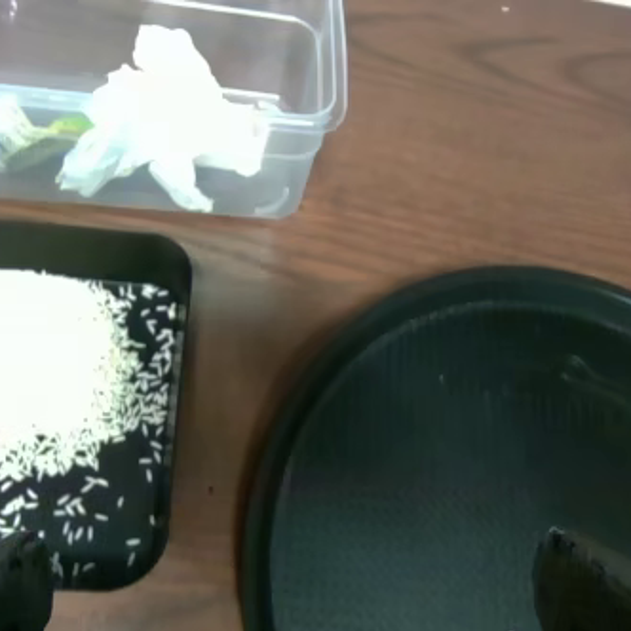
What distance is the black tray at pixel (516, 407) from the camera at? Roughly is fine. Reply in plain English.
The black tray at pixel (516, 407) sits about 37 cm away.

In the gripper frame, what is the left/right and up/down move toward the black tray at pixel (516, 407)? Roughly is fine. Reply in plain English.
To line the gripper up with the black tray at pixel (516, 407) in its own frame, it should move 13 cm to the right and 13 cm down.

